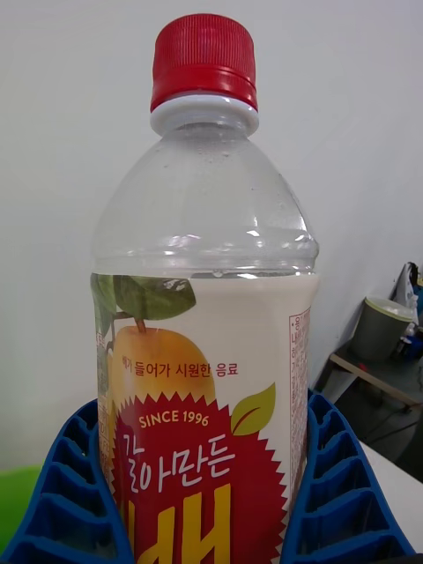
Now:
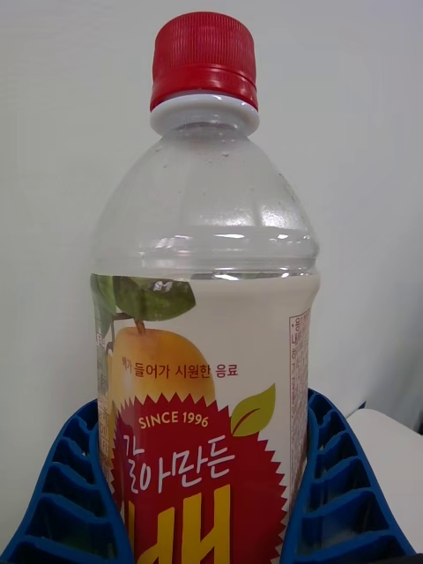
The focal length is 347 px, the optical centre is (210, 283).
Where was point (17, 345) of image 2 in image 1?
[81, 302]
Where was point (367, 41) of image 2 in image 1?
[297, 138]
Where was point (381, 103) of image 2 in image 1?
[302, 173]
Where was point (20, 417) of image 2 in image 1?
[71, 346]
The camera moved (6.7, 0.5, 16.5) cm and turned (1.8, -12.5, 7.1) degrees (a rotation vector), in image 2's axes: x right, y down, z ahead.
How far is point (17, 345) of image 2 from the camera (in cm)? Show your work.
In image 1: (81, 302)
Lens distortion: small
Without the rotation = (81, 302) rotated by (-1.8, 12.5, -7.1) degrees = (165, 322)
Disparity in x = 165 - 17 = 148 px
Pixels from centre = 165 - 210 = -45 px
Depth = (focal length * move right - pixels from centre * move ahead) / disparity = (347 * 6.7 - (-45) * 16.5) / 148 = (2324.9 - (-742.5)) / 148 = 3067.4 / 148 = 20.7 cm
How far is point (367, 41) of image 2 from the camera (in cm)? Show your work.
In image 1: (297, 138)
Lens distortion: small
Without the rotation = (297, 138) rotated by (-1.8, 12.5, -7.1) degrees = (362, 125)
Disparity in y = 125 - 41 = 84 px
Pixels from centre = 125 - 283 = -158 px
Depth = (focal length * move down - pixels from centre * move ahead) / disparity = (347 * 0.5 - (-158) * 16.5) / 84 = (173.5 - (-2607)) / 84 = 2780.5 / 84 = 33.1 cm
